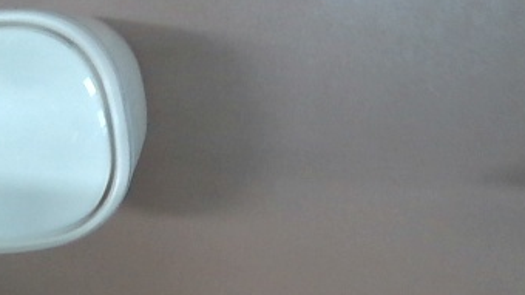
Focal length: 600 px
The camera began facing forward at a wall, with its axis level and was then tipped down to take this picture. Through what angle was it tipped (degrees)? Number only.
75

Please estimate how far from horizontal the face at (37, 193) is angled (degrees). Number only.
1

